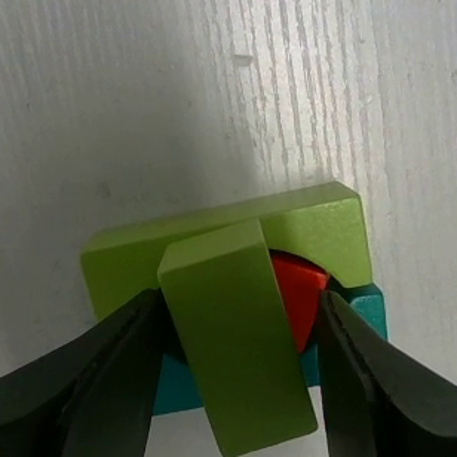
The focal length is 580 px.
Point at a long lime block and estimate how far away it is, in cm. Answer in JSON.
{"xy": [215, 275], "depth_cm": 13.2}
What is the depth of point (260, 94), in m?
0.168
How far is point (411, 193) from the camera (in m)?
0.180
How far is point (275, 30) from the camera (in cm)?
16.4
